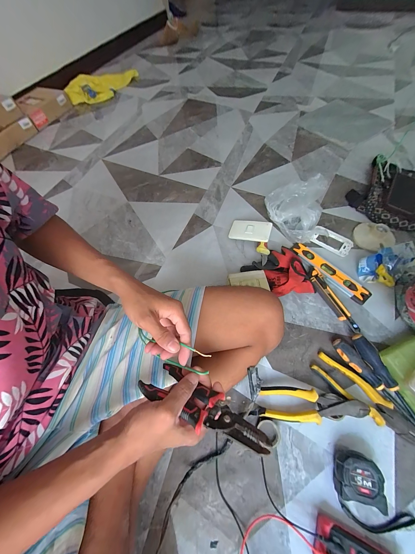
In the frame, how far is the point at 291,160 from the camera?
810 mm

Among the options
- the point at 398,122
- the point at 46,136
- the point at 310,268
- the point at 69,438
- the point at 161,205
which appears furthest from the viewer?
the point at 46,136

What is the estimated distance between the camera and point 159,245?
0.627 m

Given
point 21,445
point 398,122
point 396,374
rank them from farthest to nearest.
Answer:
point 398,122 > point 396,374 > point 21,445

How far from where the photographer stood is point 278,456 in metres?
0.370

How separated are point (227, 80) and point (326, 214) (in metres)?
1.234

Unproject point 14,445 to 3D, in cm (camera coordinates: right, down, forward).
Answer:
(-24.1, 21.1, 24.8)

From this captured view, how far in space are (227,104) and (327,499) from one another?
1.568 m

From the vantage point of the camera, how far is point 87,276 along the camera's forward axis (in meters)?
0.313

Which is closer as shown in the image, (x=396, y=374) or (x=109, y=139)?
(x=396, y=374)

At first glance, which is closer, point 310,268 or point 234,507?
point 234,507

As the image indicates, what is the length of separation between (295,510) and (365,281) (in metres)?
0.495

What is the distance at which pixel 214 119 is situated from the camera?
0.976 m

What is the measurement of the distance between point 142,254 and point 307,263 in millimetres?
483

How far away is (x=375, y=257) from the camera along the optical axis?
0.506 m

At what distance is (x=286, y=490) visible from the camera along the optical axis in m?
0.348

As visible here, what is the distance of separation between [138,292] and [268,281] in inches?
13.27

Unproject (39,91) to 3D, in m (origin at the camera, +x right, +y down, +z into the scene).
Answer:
(-0.885, -0.978, 1.044)

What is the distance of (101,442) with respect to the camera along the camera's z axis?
9.10 inches

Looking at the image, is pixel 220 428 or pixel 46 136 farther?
pixel 46 136

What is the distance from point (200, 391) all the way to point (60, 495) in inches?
6.74

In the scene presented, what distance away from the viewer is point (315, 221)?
1.917 ft

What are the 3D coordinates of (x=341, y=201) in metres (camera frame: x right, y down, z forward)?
(0.453, -0.255, 0.670)
